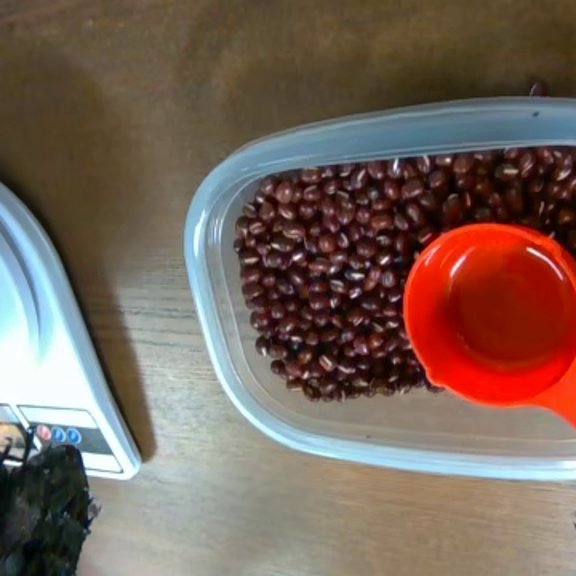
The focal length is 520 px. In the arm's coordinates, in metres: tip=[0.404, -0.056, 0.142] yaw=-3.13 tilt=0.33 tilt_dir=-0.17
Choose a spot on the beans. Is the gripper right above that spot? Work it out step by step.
Beans: at (317, 272)
Going straight down, the gripper lands at: (433, 292)
Offset right in the image ≈ -0.043 m
Offset up in the image ≈ 0.002 m
Image right, in the arm's axes = (cos(yaw), sin(yaw)) = (cos(-3.13), sin(-3.13)) = (-1.000, -0.012)
Image up, in the arm's axes = (-sin(yaw), cos(yaw)) = (0.012, -1.000)
Move = offset right × image right + offset up × image up = -0.043 × (-1.000, -0.012) + 0.002 × (0.012, -1.000) = (0.043, -0.001) m
Goal = tip + move = (0.404, -0.056) + (0.043, -0.001) = (0.447, -0.057) m
Length of the move = √(0.043² + (-0.001)²) = 0.043 m
Lined up (within 0.02 m)? 0.043 ≥ 0.02, so no
